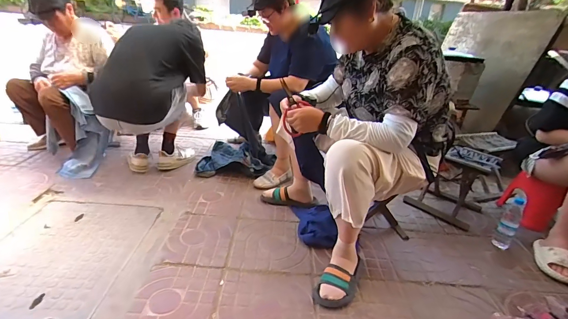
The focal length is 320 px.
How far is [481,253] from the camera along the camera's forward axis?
1.275 metres

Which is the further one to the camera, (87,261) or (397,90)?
(87,261)

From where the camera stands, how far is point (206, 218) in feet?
4.601

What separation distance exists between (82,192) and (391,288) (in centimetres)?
141.3

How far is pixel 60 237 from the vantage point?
1.233 m

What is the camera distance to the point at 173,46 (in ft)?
4.850

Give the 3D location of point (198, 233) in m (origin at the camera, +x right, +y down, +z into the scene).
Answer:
(-0.356, 0.307, 1.314)

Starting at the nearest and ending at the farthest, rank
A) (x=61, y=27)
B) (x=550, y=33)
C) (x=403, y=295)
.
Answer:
(x=403, y=295), (x=550, y=33), (x=61, y=27)

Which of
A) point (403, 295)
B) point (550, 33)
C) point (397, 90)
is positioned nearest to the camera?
point (397, 90)

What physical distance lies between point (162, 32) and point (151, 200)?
0.765 metres

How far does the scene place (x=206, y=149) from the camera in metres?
2.040

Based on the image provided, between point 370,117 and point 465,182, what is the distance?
735 millimetres

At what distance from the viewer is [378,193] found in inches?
38.79

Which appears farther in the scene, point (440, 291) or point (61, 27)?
point (61, 27)

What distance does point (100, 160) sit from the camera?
1755 millimetres

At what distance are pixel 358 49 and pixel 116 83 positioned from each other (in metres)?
1.038

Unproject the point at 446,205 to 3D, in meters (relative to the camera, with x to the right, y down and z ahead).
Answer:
(0.831, 0.233, 1.613)

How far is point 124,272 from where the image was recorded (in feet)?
3.603

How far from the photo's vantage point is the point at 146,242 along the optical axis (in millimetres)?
1241

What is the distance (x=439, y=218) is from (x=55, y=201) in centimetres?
174.5

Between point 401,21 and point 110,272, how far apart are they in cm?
125.7

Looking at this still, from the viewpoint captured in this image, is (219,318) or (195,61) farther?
(195,61)

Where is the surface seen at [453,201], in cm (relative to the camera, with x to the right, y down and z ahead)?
(86.3, 21.5, 161.4)
